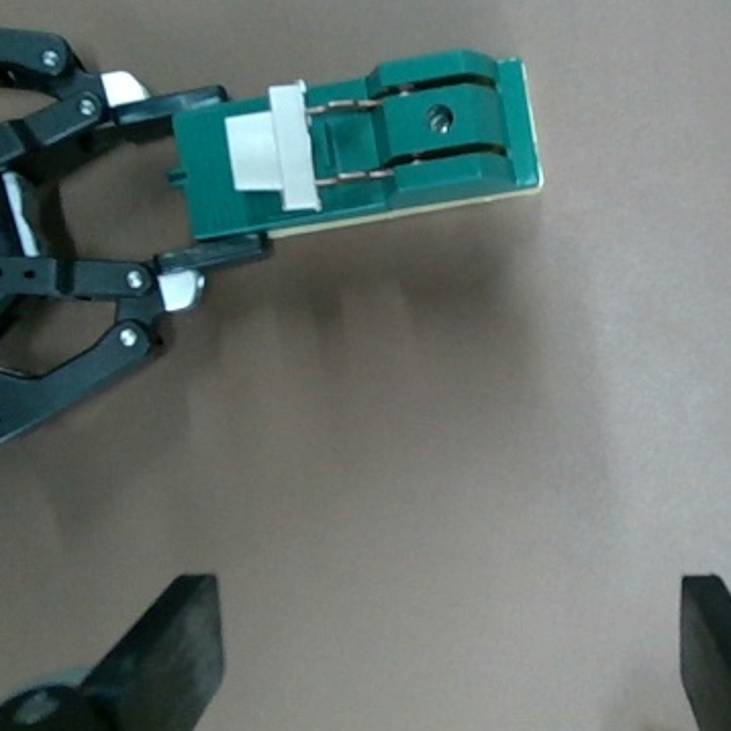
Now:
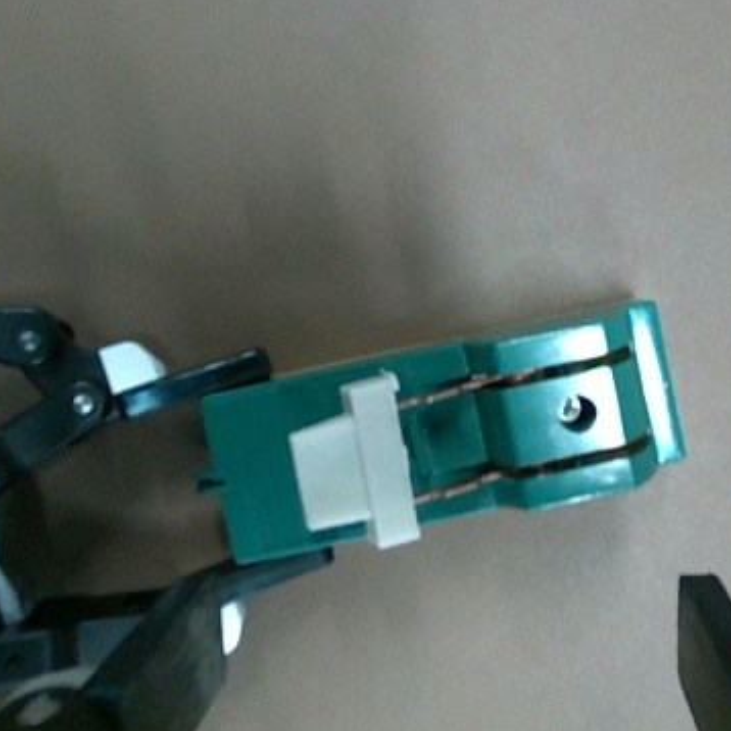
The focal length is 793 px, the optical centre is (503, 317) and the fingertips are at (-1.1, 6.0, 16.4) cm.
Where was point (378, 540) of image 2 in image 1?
[286, 204]
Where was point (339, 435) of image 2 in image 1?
[261, 121]
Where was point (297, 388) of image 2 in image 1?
[241, 104]
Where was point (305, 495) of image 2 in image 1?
[234, 163]
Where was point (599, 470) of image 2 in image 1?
[454, 164]
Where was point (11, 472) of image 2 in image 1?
[33, 147]
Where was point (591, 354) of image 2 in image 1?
[451, 71]
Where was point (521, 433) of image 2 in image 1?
[395, 130]
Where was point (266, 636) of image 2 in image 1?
[222, 324]
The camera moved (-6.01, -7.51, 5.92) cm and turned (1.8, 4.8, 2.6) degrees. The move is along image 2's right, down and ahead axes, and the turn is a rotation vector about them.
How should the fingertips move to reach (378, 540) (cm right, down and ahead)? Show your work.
Match in image 1: (286, 204)
Lens distortion: small
Corrected for the turn = (286, 204) rotated by (-1.8, -4.8, -2.6) degrees = (209, 238)
Disparity in y = 238 - 540 = -302 px
Pixels from centre = 238 - 317 = -79 px
Depth = (focal length × move down - pixels from centre × move ahead) / disparity = (793 × (-7.51) - (-79) × 5.92) / (-302) = (-5955.43 - (-467.68)) / (-302) = -5487.75 / (-302) = 18.2 cm
Right of the camera = (x - centre x) × depth / focal length = (378 - 503) × 18.2 / 793 = -2.9 cm
Down from the camera = (y - centre y) × depth / focal length = (540 - 317) × 18.2 / 793 = 5.1 cm
From the fingertips = (right, down, depth) - fingertips = (-2.9, 5.1, 18.2) - (-1.1, 6.0, 16.4) = (-1.8, -0.9, 1.8) cm
Would the fingertips close on that exact spot? no
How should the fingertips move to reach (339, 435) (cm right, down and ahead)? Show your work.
Match in image 1: (261, 121)
Lens distortion: small
Corrected for the turn = (261, 121) rotated by (-1.8, -4.8, -2.6) degrees = (180, 155)
Disparity in y = 155 - 435 = -280 px
Pixels from centre = 155 - 317 = -162 px
Depth = (focal length × move down - pixels from centre × move ahead) / disparity = (793 × (-7.51) - (-162) × 5.92) / (-280) = (-5955.43 - (-959.04)) / (-280) = -4996.39 / (-280) = 17.8 cm
Right of the camera = (x - centre x) × depth / focal length = (339 - 503) × 17.8 / 793 = -3.7 cm
Down from the camera = (y - centre y) × depth / focal length = (435 - 317) × 17.8 / 793 = 2.6 cm
From the fingertips = (right, down, depth) - fingertips = (-3.7, 2.6, 17.8) - (-1.1, 6.0, 16.4) = (-2.6, -3.4, 1.4) cm
Would the fingertips close on that exact spot? no
